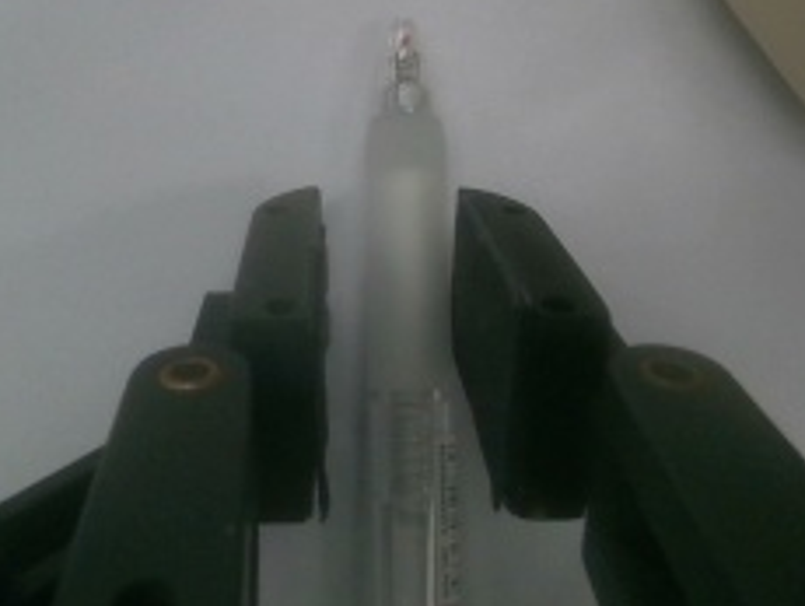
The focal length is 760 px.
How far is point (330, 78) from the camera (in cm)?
11.9
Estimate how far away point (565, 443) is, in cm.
7.4
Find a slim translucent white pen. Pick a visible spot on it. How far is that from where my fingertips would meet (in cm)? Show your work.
Where the fingertips would meet: pixel (380, 257), depth ≈ 11.4 cm
Slim translucent white pen: pixel (411, 488), depth ≈ 9.8 cm
Ahead = object depth - fingertip depth = 9.8 - 11.4 = -1.6 cm
Right of the fingertips ≈ 0.3 cm
Down from the fingertips ≈ 2.9 cm
Distance = sqrt(ahead^2 + right^2 + down^2) = sqrt((-1.6)^2 + 0.3^2 + 2.9^2) = 3.3 cm
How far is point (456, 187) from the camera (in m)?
0.116
